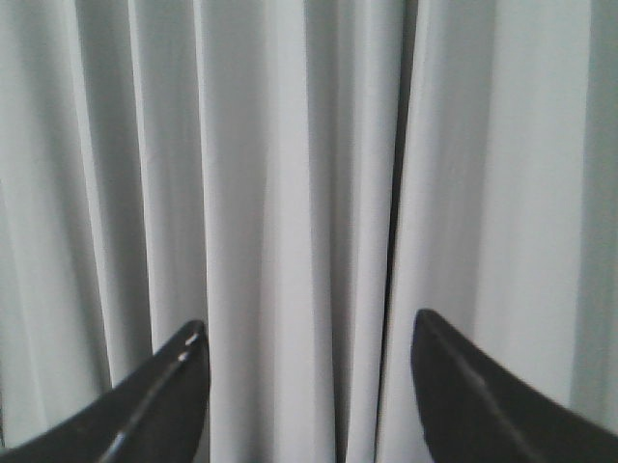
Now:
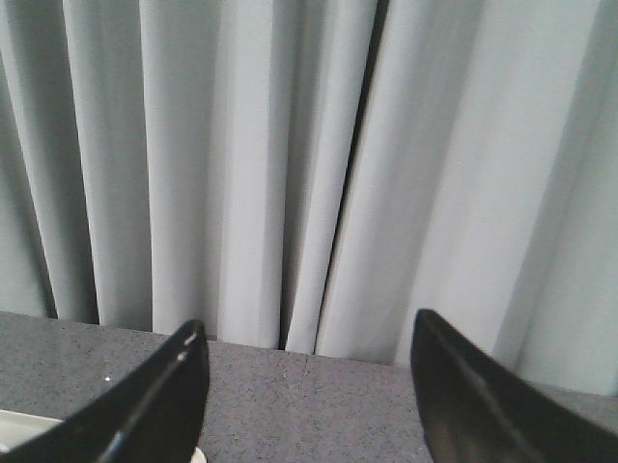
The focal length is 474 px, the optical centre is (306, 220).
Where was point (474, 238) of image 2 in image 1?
[521, 348]
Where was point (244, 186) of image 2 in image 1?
[294, 313]
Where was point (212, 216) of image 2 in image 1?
[266, 345]
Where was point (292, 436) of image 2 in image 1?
out of view
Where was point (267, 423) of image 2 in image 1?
out of view
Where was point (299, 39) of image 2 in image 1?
[332, 183]
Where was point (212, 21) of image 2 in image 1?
[260, 177]
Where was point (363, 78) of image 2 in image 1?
[390, 209]
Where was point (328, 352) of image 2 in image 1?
out of view
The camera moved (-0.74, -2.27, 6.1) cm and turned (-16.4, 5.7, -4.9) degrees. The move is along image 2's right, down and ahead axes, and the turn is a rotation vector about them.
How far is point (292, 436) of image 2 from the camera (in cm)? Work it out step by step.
Match in image 1: out of view, so can't triangulate
Depth by eye ≈ 54.5 cm
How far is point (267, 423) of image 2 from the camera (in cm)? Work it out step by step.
Match in image 1: out of view, so can't triangulate
Depth by eye ≈ 55.9 cm
